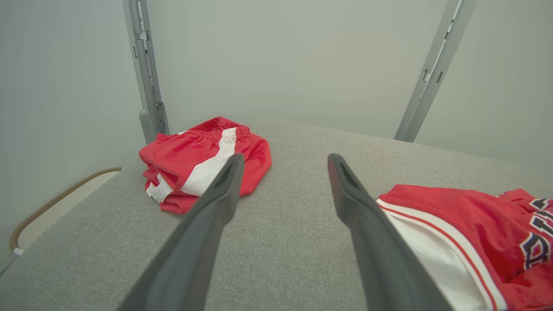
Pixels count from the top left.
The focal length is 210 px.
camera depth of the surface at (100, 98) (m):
0.576
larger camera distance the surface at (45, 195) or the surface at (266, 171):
surface at (45, 195)
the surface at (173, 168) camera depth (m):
0.232
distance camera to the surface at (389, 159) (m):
0.388
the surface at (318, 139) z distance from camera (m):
0.427
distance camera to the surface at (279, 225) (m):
0.245
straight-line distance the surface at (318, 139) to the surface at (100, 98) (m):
0.611
